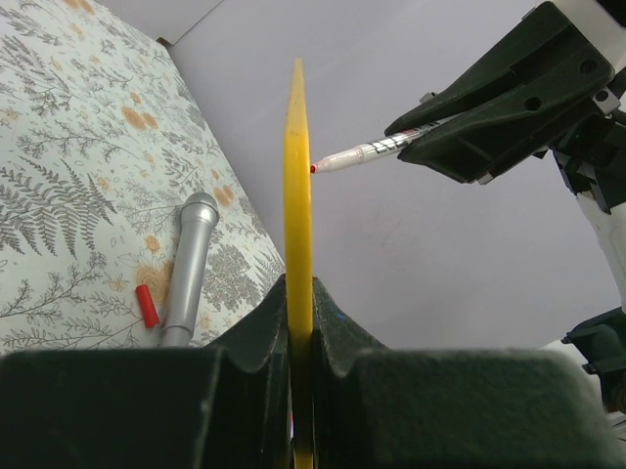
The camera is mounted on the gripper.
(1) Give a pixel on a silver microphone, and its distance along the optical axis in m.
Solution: x=191, y=264, 0.417 metres
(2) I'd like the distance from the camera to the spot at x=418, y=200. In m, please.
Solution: 0.718
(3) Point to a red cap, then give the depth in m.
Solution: x=147, y=307, 0.359 metres
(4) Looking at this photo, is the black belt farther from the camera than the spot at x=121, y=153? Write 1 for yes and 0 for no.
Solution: Not in frame
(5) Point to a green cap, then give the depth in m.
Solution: No green cap visible
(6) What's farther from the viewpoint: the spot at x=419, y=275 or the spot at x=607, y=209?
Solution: spot at x=419, y=275
